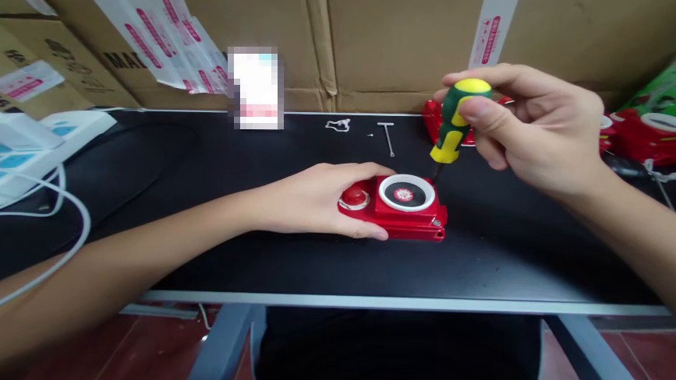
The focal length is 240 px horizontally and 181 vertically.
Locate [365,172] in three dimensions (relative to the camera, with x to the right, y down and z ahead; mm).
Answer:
(27, -23, 240)

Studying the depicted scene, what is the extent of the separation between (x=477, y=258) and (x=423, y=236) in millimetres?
60

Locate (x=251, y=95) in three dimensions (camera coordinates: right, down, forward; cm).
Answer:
(-14.1, -20.3, 38.1)

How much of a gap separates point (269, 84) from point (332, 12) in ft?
0.57

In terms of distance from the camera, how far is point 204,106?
49.0 centimetres

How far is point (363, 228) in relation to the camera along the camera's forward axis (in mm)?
233

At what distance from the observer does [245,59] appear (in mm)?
361

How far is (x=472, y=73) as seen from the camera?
5.57 inches

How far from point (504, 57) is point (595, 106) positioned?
0.977 feet

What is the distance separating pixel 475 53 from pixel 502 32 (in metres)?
0.05

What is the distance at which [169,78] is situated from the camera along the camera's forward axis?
424 mm

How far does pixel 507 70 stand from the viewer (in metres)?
0.14

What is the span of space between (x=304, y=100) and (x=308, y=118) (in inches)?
2.17

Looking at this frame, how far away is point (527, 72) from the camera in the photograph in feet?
0.43

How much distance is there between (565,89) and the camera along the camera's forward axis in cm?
12.9

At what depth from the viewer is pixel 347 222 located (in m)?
0.23

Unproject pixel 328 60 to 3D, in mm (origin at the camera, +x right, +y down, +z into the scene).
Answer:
(-17, -282, 364)

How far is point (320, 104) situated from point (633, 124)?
507 millimetres
